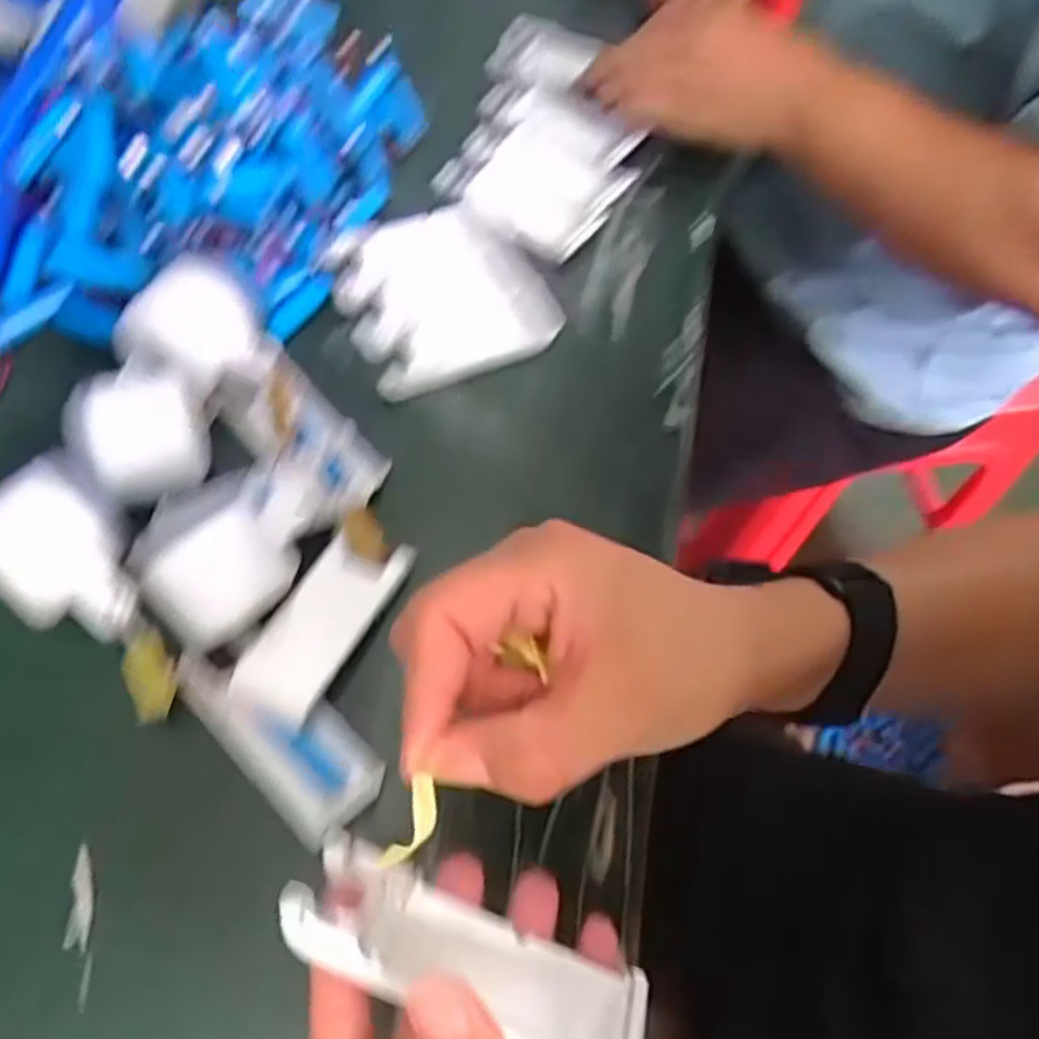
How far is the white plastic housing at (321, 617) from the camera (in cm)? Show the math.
Edge pixels: (403, 545), (281, 720)
Physical size ≈ 10.1 cm
Apparent size = sqrt((403 - 281)^2 + (720 - 545)^2) = 213 px
Focal length ≈ 830 px
Depth = focal length * physical size / apparent size = 830 * 10.1 / 213 = 39.4 cm
